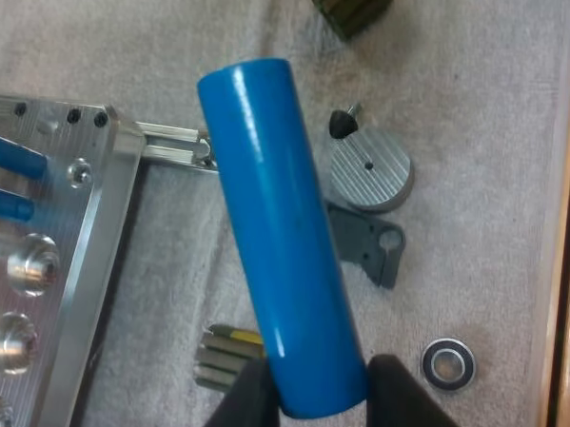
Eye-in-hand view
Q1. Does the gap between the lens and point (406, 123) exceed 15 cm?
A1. yep

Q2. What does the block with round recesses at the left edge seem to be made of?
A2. It seems to be made of shiny, silvery metal.

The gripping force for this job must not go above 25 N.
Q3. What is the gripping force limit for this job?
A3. 25 N

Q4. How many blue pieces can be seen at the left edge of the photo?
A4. Two blue pieces can be seen at the left edge.

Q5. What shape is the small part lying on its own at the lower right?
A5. It is a round ring with a hole in the middle.

